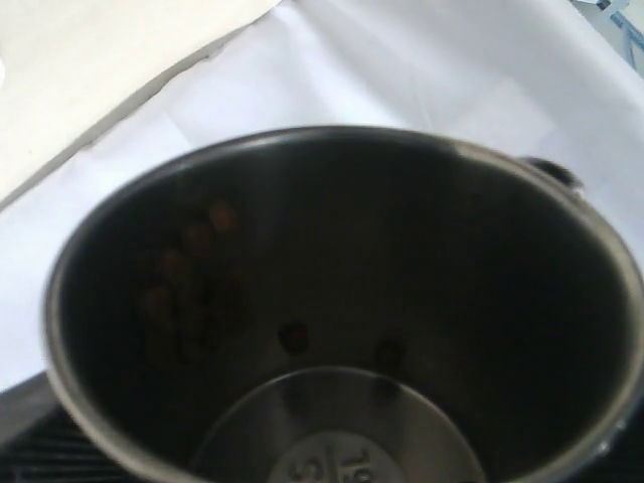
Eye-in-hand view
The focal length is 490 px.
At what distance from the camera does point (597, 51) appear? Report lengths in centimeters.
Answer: 55.1 cm
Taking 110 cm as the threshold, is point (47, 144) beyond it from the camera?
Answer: nope
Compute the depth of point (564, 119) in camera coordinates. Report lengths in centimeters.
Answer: 52.1 cm
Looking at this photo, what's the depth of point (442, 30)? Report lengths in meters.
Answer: 0.534 m
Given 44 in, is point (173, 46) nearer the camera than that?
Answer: yep
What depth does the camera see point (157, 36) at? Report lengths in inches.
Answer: 16.8 in
